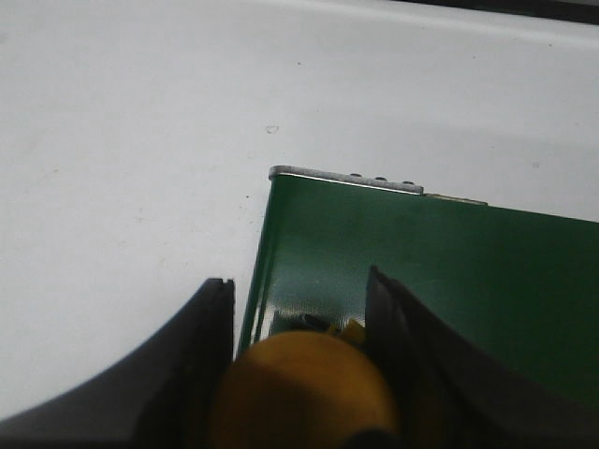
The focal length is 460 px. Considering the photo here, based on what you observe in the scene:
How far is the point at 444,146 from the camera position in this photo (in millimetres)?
314

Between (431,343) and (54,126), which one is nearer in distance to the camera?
(431,343)

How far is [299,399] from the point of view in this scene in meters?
0.094

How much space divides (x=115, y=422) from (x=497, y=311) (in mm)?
199

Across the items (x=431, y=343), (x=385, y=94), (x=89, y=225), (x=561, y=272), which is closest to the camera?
(x=431, y=343)

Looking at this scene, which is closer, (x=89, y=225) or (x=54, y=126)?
(x=89, y=225)

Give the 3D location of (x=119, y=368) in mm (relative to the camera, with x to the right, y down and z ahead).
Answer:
(-30, 28, 78)

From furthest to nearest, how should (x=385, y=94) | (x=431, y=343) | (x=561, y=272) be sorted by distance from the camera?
1. (x=385, y=94)
2. (x=561, y=272)
3. (x=431, y=343)

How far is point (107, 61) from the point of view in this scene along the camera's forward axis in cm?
34.1

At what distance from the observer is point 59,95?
1.096 ft

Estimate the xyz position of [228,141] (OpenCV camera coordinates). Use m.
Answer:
(-0.050, -0.043, 0.320)

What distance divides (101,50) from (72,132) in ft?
0.222

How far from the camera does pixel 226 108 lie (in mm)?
328

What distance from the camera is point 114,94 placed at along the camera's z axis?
0.333 metres

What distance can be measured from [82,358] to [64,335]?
19 mm

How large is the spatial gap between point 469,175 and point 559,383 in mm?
140

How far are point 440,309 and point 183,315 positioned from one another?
0.155 meters

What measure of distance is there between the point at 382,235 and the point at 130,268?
0.548 ft

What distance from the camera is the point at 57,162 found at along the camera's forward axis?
1.047 ft

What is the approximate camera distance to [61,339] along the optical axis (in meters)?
0.287

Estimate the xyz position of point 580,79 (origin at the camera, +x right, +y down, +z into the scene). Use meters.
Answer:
(0.197, -0.087, 0.326)

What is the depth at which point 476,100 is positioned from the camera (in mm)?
323
